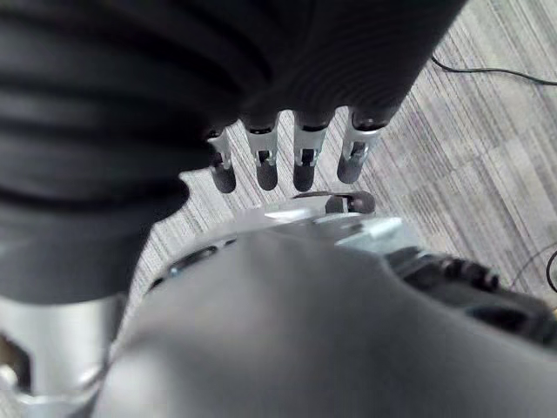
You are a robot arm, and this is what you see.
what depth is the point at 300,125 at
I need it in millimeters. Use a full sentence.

The point at 300,125 lies at roughly 141 mm from the camera.

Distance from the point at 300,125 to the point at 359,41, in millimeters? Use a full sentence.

The straight-line distance between the point at 359,41 and the point at 300,125 is 76 mm.

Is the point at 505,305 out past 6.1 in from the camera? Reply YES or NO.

NO

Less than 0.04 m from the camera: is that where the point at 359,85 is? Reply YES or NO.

NO

